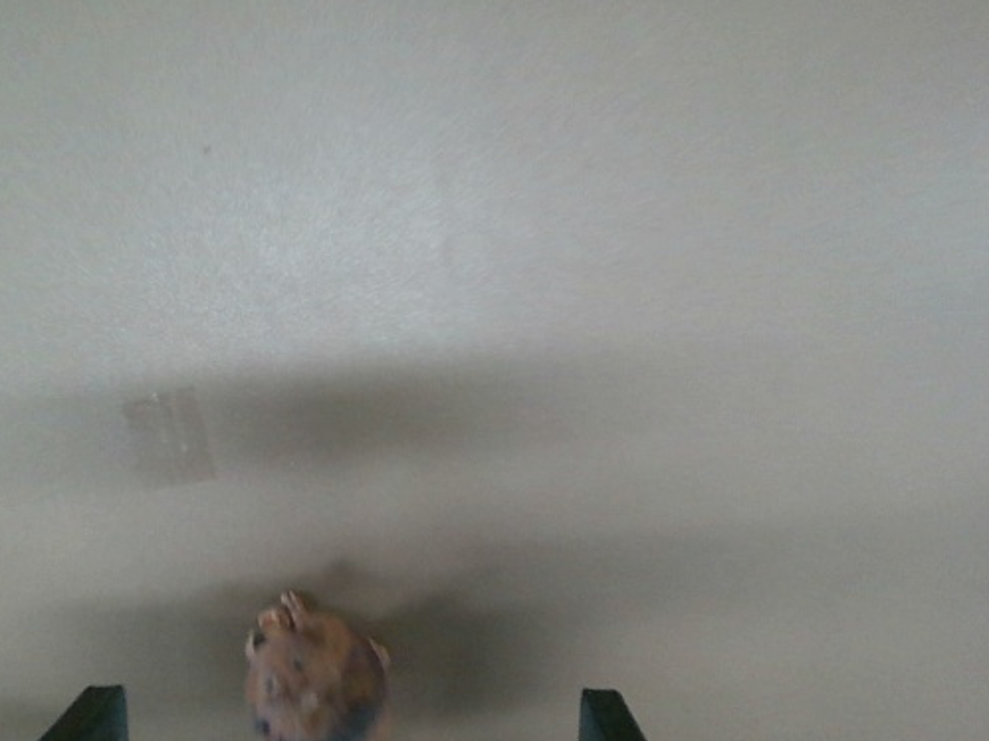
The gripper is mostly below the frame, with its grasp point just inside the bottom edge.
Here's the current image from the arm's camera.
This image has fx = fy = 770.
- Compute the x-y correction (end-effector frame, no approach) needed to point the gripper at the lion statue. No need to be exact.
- left 1cm, then down 2cm
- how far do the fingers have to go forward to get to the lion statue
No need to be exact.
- 4cm
